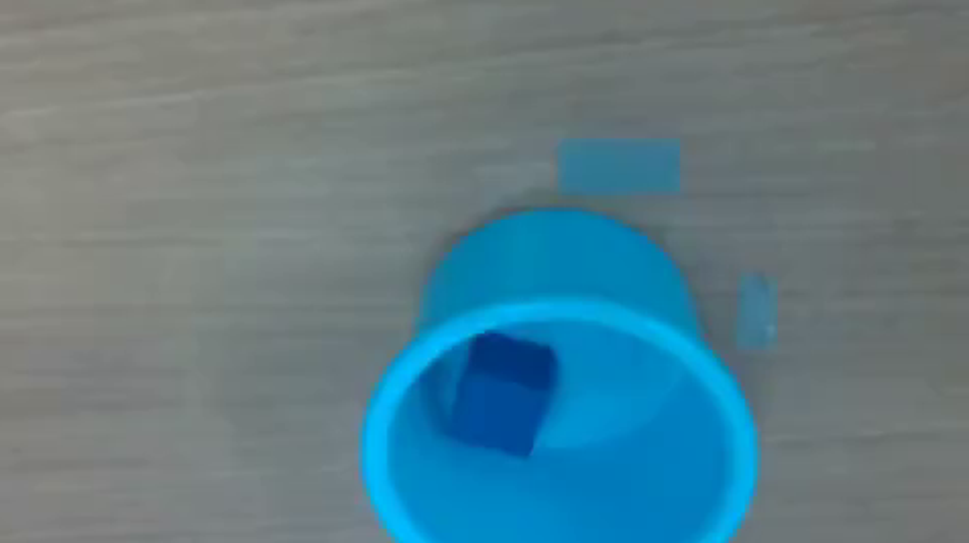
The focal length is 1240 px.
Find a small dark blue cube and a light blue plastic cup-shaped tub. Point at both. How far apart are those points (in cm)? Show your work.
Small dark blue cube: pixel (507, 379), depth: about 35.3 cm
Light blue plastic cup-shaped tub: pixel (634, 489), depth: about 36.5 cm
Gap in the image plane: about 5.0 cm
Depth gap = 36.5 - 35.3 = 1.2 cm
Total distance = sqrt(gap in the image plane^2 + depth gap^2) = sqrt(5.0^2 + 1.2^2) = 5.1 cm
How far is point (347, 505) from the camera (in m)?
0.422
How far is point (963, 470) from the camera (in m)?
0.391
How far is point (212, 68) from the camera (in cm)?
34.6
